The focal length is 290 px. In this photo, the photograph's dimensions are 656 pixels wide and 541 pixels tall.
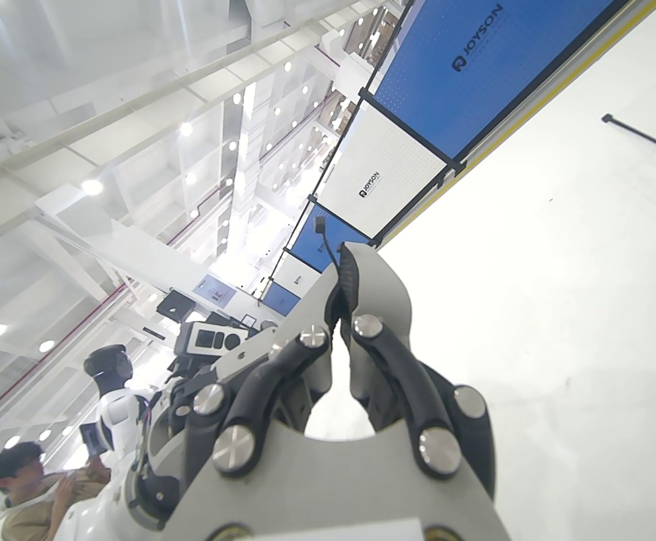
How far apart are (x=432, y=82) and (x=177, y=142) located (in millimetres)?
6710

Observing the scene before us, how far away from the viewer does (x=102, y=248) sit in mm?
5488

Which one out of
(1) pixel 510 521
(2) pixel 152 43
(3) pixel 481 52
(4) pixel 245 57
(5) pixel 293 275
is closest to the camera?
(1) pixel 510 521

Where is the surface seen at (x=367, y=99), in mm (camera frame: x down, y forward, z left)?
(-1411, 2133, -346)

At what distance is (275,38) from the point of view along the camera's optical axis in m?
7.175

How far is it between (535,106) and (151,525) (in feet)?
7.973

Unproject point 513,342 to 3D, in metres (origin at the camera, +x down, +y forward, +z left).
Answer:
(0.053, 0.190, -0.141)

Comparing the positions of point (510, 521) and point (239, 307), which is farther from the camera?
point (239, 307)

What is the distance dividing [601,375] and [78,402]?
11.055 meters

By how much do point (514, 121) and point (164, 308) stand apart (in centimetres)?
596.8

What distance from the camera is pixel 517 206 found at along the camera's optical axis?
0.909 feet

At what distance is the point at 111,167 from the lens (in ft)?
18.442

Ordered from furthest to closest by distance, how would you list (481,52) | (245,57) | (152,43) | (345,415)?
(245,57) > (152,43) > (481,52) > (345,415)

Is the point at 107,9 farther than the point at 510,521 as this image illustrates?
Yes

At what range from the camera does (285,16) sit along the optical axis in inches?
290.36

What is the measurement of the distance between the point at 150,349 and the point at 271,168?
6416 millimetres

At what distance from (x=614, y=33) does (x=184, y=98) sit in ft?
23.684

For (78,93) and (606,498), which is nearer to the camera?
(606,498)

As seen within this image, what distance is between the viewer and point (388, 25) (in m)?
8.728

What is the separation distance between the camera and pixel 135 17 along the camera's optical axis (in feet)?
17.508

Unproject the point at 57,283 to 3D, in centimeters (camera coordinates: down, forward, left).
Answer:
(29.6, 684.0, 644.8)

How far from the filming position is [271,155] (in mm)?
8218

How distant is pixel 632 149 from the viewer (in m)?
0.186
